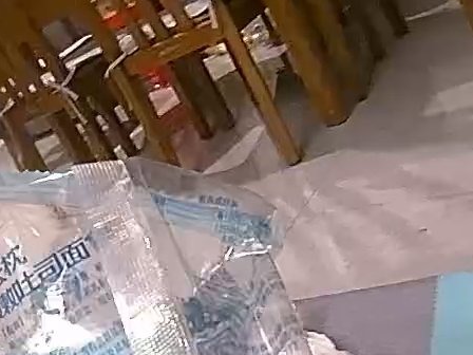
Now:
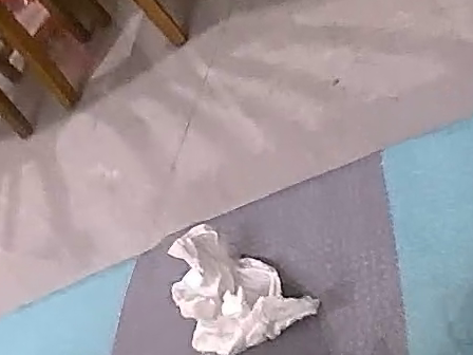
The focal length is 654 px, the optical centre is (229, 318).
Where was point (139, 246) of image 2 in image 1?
hidden
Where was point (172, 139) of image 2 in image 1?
hidden
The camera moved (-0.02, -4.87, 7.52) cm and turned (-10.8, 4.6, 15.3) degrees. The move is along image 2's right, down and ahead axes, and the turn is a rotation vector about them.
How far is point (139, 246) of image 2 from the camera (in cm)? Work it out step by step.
Match in image 1: hidden, so can't triangulate
Depth by eye ≈ 103.0 cm
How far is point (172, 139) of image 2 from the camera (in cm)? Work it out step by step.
Match in image 1: hidden, so can't triangulate
Depth by eye ≈ 116.1 cm
